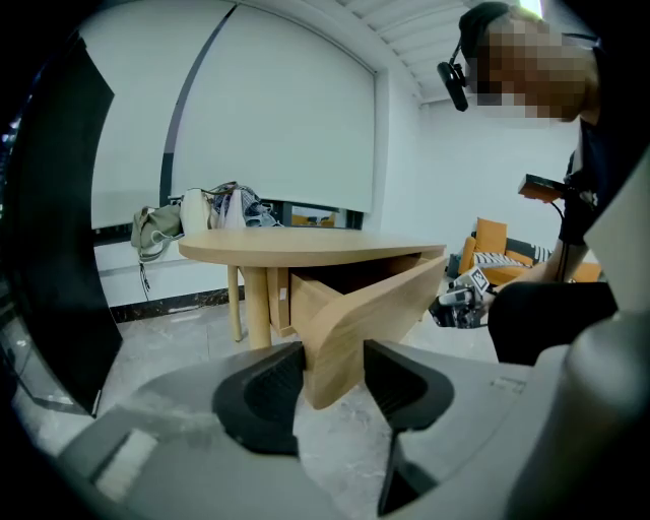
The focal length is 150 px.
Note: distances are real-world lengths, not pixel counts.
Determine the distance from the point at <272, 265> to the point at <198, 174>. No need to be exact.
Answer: 107 cm
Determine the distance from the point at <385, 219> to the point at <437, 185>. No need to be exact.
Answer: 108 cm
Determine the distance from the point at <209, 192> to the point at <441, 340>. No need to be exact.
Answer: 134 cm
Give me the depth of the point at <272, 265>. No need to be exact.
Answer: 13 cm
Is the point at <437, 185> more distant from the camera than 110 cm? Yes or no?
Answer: yes
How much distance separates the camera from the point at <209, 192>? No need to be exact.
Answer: 62 cm
